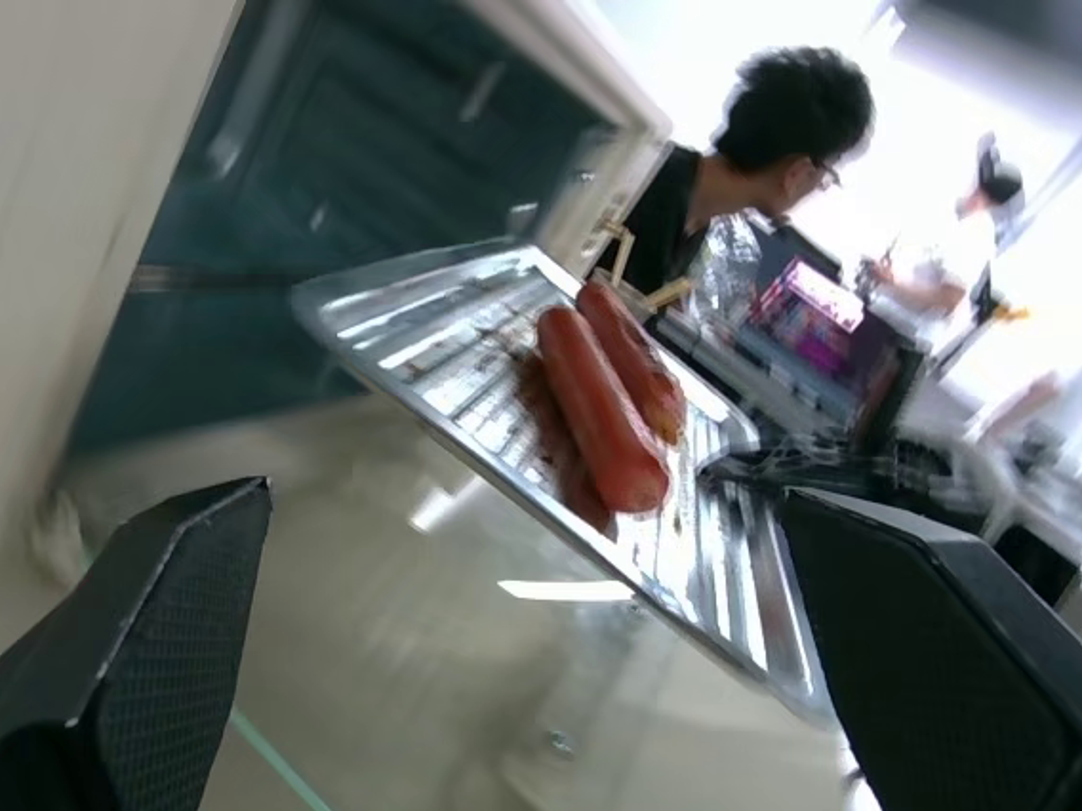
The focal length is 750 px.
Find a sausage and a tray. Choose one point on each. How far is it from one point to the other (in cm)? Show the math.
Sausage: pixel (620, 452), depth ≈ 22.8 cm
Tray: pixel (433, 328), depth ≈ 26.8 cm
Difference across the image ≈ 7.4 cm
Depth difference = 26.8 - 22.8 = 4.0 cm
Distance = √(difference across the image² + depth difference²) = √(7.4² + 4.0²) = 8.4 cm
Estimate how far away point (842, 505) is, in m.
0.09
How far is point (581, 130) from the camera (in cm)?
38.7
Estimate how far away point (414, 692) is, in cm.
24.9
